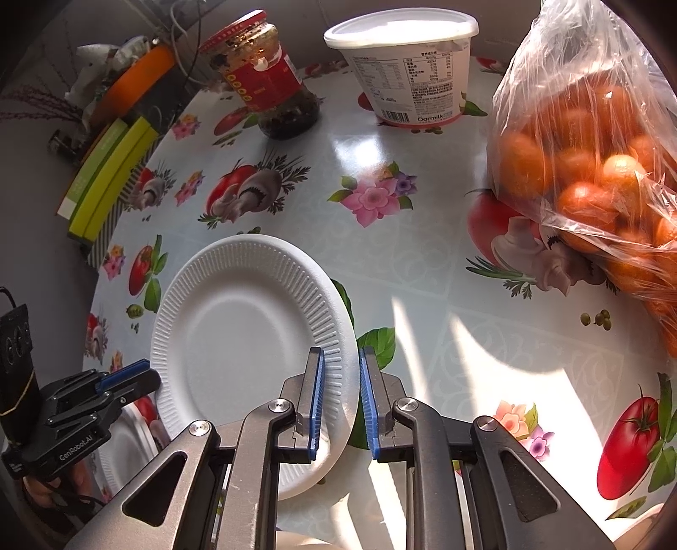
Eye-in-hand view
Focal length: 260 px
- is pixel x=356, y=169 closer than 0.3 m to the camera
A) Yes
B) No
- A)
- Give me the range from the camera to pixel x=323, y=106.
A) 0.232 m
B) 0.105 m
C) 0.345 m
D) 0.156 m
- A)
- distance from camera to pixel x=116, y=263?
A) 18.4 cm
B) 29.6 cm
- B)
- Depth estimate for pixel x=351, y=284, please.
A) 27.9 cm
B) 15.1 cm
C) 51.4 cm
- B)
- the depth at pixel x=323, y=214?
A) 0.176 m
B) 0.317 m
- A)
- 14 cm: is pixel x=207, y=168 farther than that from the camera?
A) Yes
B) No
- A)
